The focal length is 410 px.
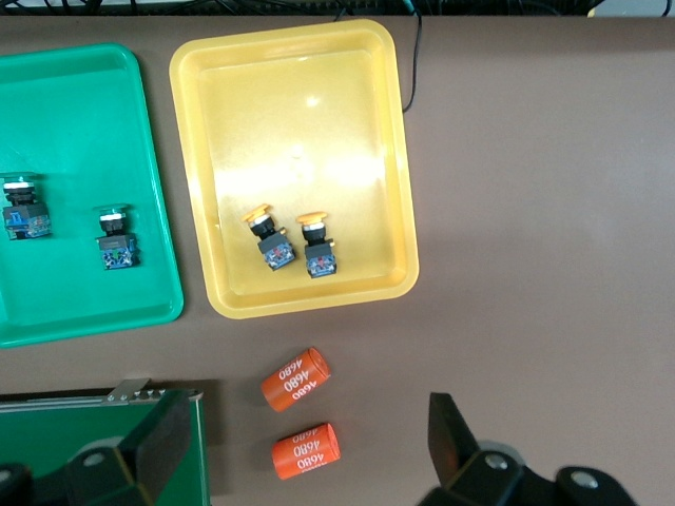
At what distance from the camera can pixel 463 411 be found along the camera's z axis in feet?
1.847

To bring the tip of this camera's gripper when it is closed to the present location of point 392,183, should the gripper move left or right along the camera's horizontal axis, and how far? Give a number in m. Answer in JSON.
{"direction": "right", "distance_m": 0.077}

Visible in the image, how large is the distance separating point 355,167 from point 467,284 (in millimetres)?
213

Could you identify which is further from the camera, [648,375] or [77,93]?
[648,375]

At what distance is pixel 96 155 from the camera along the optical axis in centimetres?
50.1

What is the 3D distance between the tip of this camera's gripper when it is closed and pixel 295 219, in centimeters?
37.6

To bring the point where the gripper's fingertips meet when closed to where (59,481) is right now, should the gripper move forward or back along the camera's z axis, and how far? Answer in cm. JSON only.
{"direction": "back", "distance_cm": 6.2}

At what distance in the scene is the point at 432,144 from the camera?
51.9cm

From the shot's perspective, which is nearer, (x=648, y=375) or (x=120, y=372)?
(x=120, y=372)

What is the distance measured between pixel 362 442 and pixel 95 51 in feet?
1.945

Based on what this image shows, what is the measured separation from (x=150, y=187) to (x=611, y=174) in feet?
1.958

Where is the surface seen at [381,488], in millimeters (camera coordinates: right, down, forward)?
(58, 330, 572)

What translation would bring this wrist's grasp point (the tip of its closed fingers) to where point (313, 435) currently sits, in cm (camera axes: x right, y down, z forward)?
(-2.4, 18.0, 37.5)

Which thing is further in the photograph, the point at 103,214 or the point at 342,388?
the point at 342,388

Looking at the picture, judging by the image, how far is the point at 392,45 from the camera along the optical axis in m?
0.471

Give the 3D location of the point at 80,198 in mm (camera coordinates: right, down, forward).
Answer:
(-325, -70, 506)

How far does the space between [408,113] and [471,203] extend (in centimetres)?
14.2

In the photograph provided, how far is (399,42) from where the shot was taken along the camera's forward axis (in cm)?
50.1

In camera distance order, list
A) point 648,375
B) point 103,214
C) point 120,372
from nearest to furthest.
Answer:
1. point 103,214
2. point 120,372
3. point 648,375

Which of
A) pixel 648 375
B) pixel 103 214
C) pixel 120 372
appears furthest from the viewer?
pixel 648 375

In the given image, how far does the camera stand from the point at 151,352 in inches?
21.00

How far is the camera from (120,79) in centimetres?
49.2

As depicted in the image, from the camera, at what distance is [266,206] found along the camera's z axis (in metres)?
0.494

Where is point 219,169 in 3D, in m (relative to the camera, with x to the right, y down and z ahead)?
(-0.150, -0.107, 0.509)

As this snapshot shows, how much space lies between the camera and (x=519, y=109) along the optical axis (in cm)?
51.9

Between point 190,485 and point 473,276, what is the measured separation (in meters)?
0.438

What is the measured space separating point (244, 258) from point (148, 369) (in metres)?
0.196
